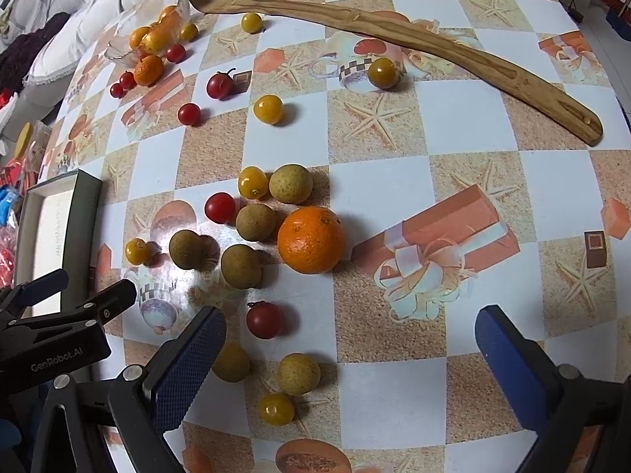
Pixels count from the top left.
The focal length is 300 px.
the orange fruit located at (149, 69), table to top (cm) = 2.7
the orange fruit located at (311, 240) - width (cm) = 3.7
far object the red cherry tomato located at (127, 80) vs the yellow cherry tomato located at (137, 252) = red cherry tomato
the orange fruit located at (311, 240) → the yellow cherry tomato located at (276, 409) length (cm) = 10.5
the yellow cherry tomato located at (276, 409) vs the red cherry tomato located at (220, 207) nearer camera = yellow cherry tomato
